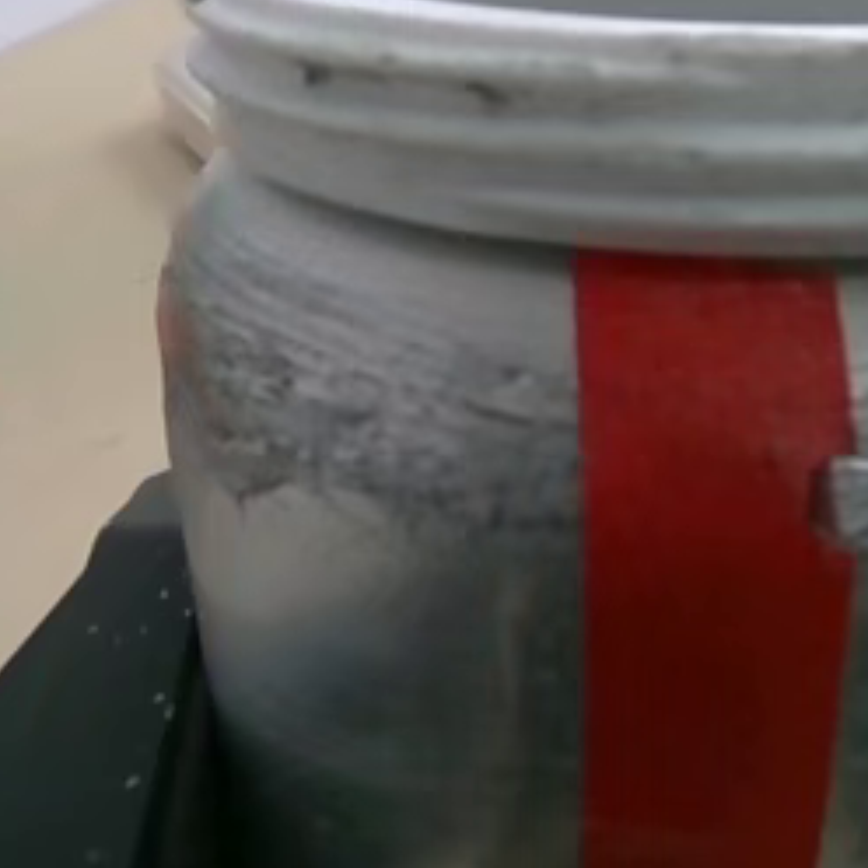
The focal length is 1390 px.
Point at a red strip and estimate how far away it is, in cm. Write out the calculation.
Location: (719, 407)
Endpoints: (586, 747), (834, 748)
Size in the image = √((834 - 586)² + (748 - 747)²) = 248 px
True size ≈ 1.0 cm
Distance from the camera = focal length · true size / size in the image = 1390 · 1.0 / 248 = 5.6 cm
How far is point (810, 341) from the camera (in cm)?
5.5
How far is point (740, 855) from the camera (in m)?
0.057
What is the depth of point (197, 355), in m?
0.061
